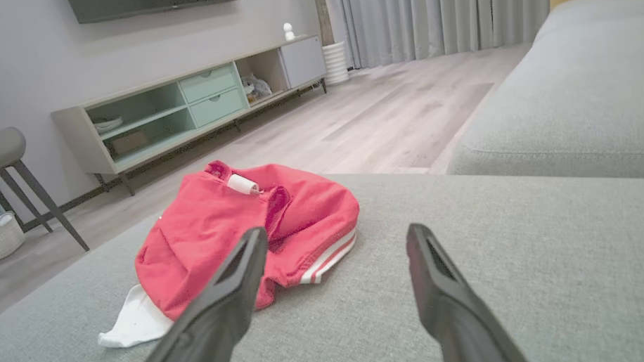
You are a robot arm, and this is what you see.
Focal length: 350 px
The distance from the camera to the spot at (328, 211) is 31 cm.
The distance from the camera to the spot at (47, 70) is 184 cm.
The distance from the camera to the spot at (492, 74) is 231 cm.
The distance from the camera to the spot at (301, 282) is 25 cm.
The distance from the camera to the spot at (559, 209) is 27 cm.
